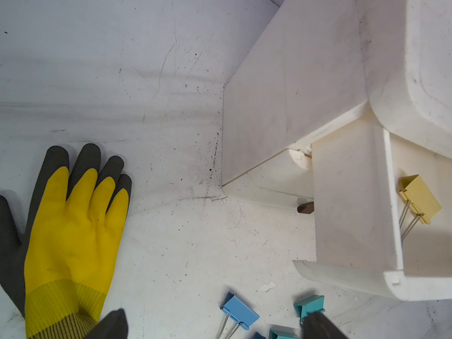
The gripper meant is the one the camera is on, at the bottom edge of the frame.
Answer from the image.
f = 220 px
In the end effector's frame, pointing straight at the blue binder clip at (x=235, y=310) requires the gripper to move down.
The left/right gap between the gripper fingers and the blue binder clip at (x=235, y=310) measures 2 cm right.
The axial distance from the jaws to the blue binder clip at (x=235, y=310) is 15 cm.
